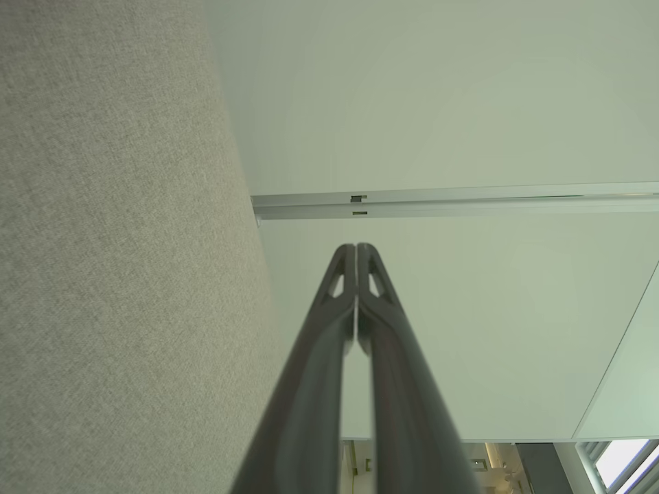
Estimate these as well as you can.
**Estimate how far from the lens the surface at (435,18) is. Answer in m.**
0.547 m.

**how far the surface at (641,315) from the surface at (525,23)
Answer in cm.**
Somewhere around 86.2 cm.

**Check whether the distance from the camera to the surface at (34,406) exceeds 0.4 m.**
no

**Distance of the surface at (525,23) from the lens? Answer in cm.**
Estimated at 53.6 cm.

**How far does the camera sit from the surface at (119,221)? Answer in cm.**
Around 19.6 cm.

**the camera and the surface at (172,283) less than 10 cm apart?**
no

